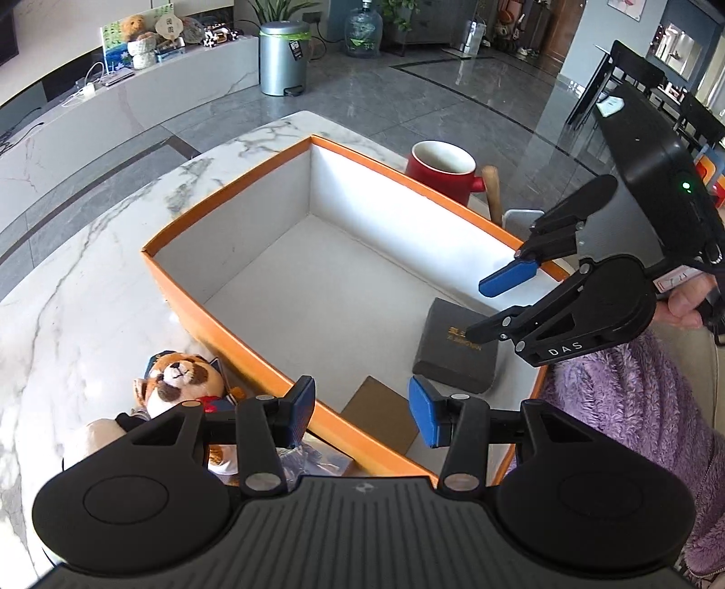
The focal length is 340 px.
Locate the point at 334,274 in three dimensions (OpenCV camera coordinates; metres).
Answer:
(-0.030, -0.029, 0.349)

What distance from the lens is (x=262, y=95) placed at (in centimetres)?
141.4

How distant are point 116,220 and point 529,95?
2885 mm

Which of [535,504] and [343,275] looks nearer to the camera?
[535,504]

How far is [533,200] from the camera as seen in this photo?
1.221m

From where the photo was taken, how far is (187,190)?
40.3 centimetres

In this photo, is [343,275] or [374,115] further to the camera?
[374,115]

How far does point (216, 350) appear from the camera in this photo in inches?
9.98

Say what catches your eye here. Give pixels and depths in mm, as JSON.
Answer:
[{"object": "plush toy", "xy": [179, 378], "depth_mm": 209}]

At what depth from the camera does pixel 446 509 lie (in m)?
0.052

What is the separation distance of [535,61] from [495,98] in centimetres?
264.9

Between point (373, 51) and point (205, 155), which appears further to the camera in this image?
point (373, 51)

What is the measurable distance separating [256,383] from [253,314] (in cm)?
9.7

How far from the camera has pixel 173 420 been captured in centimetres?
7.9

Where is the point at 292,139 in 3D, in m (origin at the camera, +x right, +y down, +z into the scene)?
(-0.116, -0.264, 0.496)

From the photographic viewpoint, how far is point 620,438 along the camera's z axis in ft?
0.572

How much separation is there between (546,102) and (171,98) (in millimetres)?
2687

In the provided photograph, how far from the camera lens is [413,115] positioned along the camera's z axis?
146.6 cm
